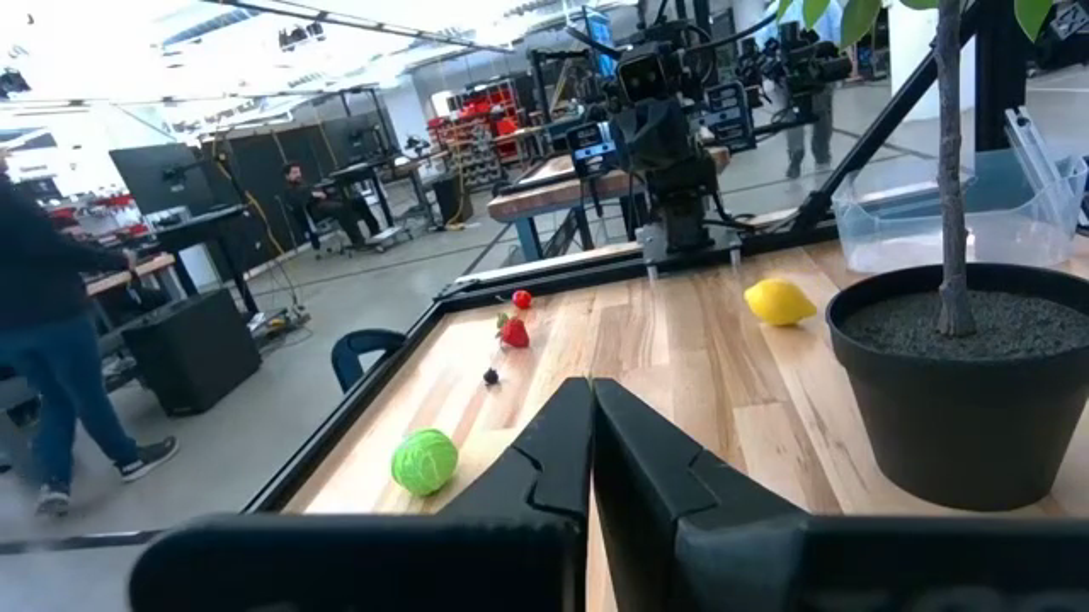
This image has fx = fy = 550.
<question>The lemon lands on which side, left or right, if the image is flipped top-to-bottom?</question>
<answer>right</answer>
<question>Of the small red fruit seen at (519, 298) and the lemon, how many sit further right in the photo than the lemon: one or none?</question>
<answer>none</answer>
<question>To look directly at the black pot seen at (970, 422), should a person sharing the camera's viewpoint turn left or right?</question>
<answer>right</answer>
